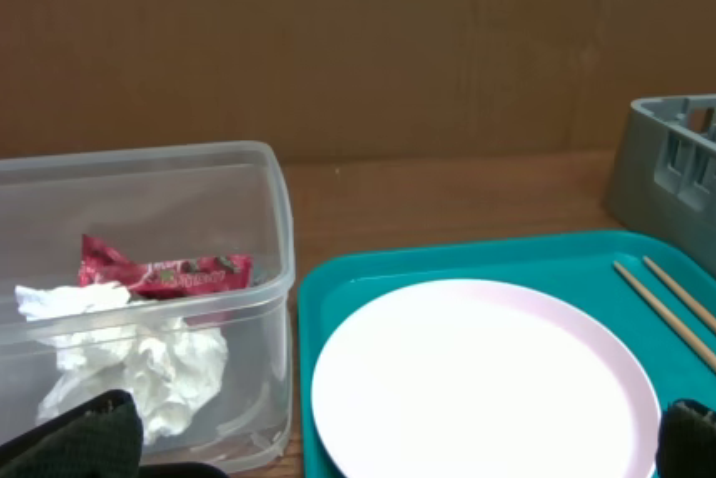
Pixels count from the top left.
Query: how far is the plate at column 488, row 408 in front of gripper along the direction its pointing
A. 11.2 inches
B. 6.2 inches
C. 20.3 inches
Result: B
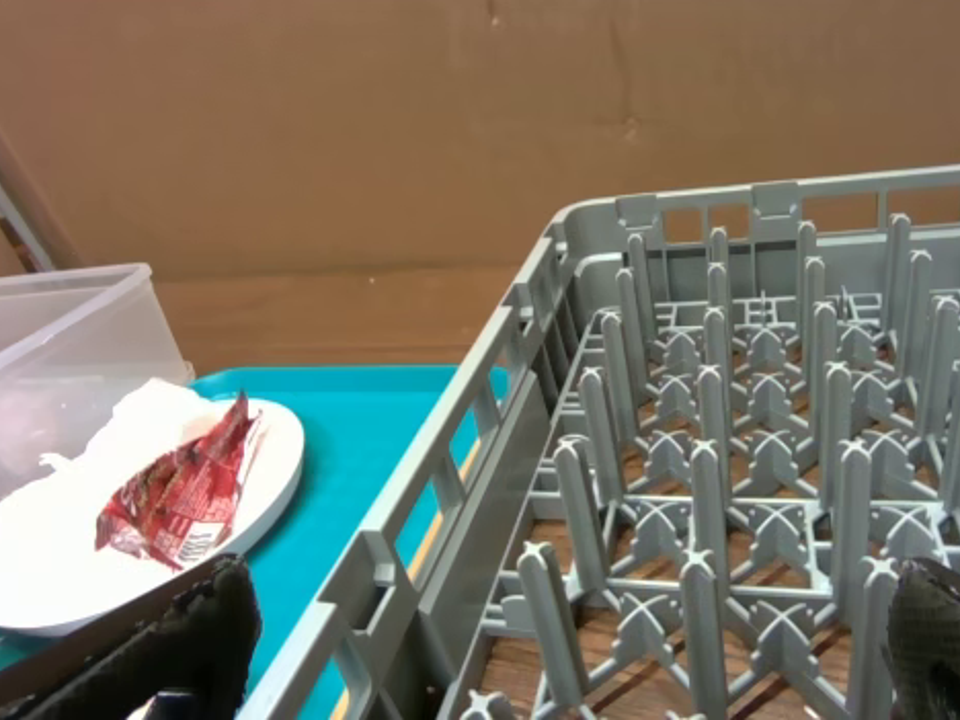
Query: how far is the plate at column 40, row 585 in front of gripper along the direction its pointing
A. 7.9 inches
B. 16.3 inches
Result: A
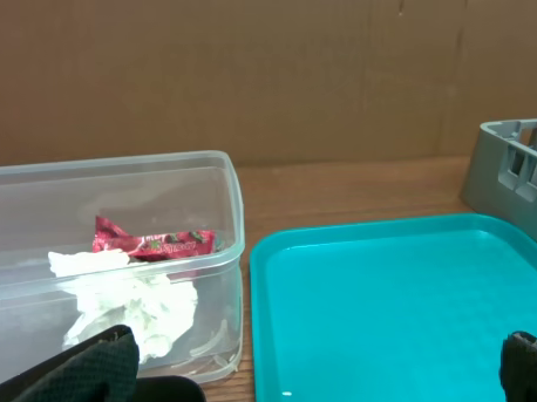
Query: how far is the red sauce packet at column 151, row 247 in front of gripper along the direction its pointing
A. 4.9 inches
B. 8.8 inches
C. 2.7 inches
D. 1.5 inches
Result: B
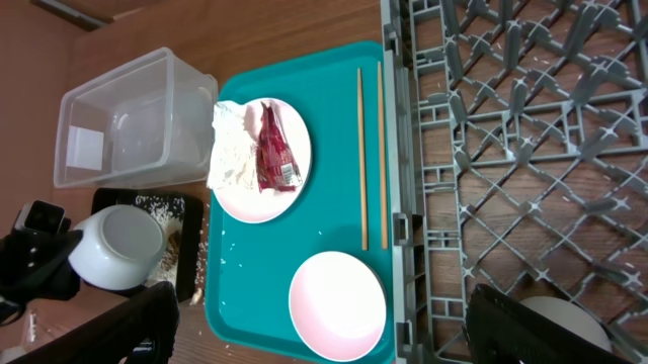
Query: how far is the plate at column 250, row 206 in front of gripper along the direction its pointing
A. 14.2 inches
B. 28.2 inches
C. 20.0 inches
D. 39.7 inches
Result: A
